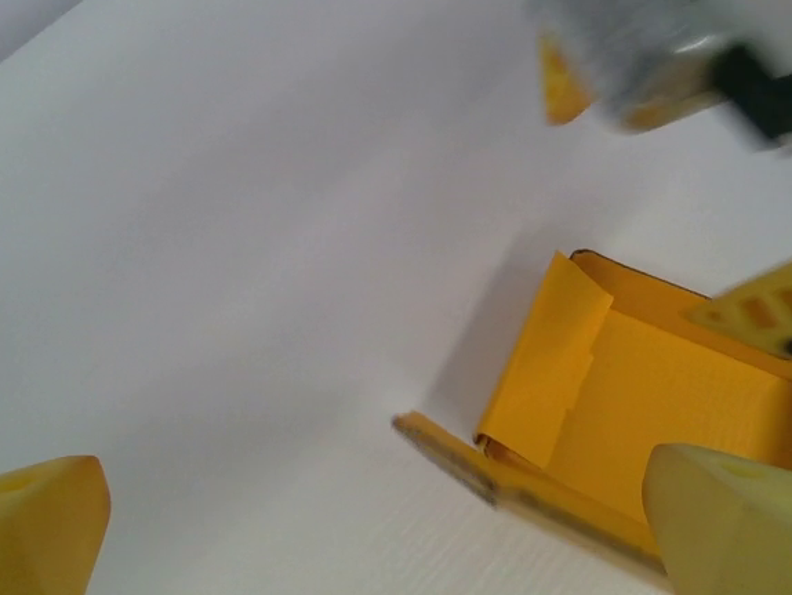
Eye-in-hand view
How far away along the pointing direction is the paper box at 635,391 from the gripper fingertips? (Unit: metres)
0.159 meters.

Say whether the arm needs to shift left or right to align with the paper box at 635,391.
Right.

